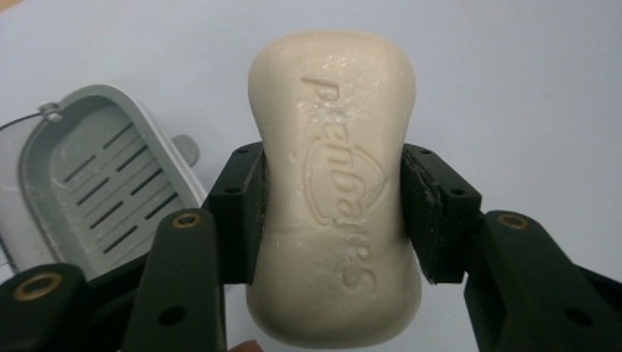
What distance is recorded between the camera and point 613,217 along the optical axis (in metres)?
0.215

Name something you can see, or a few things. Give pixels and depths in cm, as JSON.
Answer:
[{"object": "grey slotted soap dish", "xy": [103, 182], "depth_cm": 17.8}, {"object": "cream soap bar", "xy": [333, 110], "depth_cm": 7.8}]

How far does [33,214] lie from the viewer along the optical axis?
0.167 m

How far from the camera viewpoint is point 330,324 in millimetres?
74

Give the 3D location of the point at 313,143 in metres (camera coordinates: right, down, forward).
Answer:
(0.001, -0.008, 0.078)

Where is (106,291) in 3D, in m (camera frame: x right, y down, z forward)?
(-0.040, 0.023, 0.062)

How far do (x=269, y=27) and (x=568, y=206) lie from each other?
24.8 centimetres

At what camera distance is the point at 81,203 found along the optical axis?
17.9 centimetres

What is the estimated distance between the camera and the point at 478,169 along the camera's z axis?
21.9cm

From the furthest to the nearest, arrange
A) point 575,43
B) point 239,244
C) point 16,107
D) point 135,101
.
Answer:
1. point 575,43
2. point 16,107
3. point 135,101
4. point 239,244

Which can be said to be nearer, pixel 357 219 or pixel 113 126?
pixel 357 219

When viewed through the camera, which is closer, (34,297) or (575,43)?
(34,297)

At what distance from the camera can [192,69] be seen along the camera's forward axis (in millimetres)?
227

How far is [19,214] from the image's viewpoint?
0.527 ft

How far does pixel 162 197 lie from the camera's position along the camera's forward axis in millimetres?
169

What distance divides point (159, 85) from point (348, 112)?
0.191m

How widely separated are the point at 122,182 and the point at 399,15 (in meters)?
0.226

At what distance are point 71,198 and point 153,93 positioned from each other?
0.086 meters
